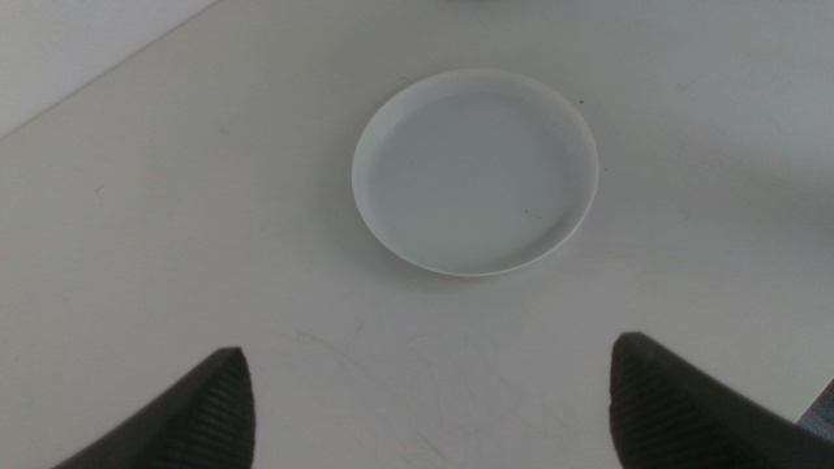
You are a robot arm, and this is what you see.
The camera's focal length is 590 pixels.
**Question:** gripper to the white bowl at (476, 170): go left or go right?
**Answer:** right

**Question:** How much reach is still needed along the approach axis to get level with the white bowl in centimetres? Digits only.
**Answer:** 36.3

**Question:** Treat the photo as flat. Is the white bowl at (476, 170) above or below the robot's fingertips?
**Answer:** above

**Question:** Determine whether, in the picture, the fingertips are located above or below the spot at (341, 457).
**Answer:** above

